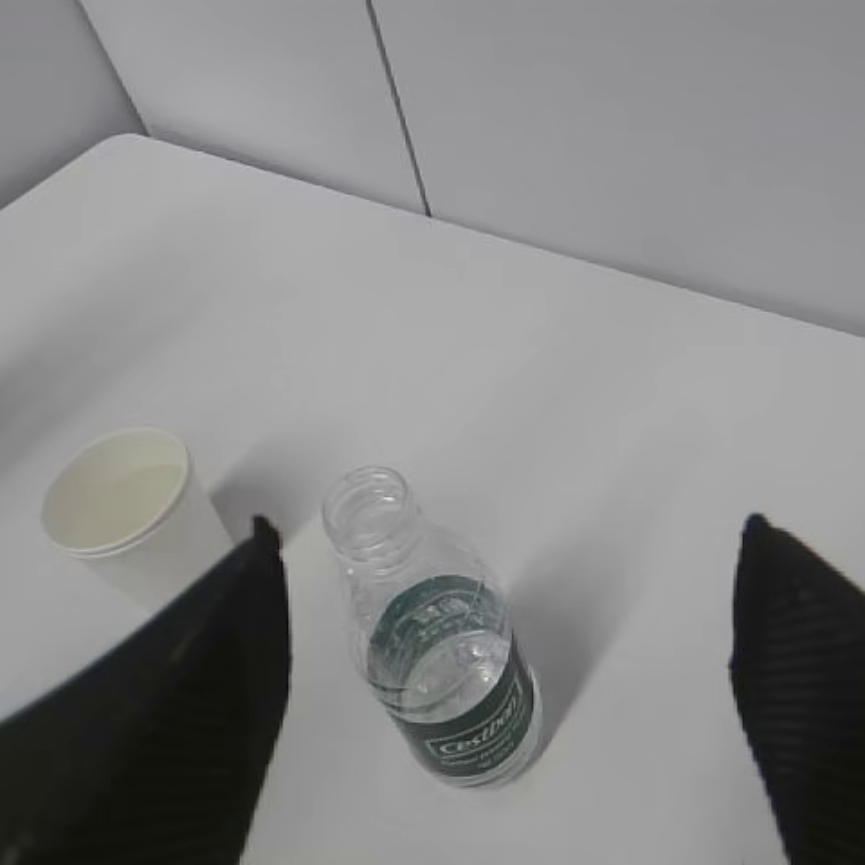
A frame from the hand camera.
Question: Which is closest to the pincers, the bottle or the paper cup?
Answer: bottle

